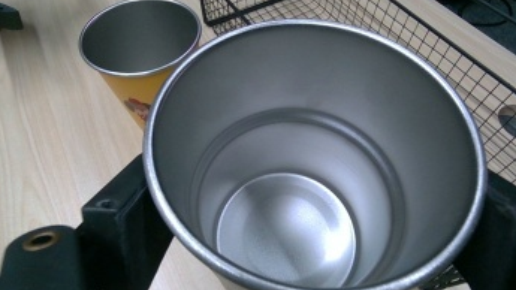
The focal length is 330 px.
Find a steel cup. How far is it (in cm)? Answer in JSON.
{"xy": [317, 168], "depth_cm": 13.5}
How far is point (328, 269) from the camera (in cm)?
11.7
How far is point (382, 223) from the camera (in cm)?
10.7
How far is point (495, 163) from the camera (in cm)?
30.8
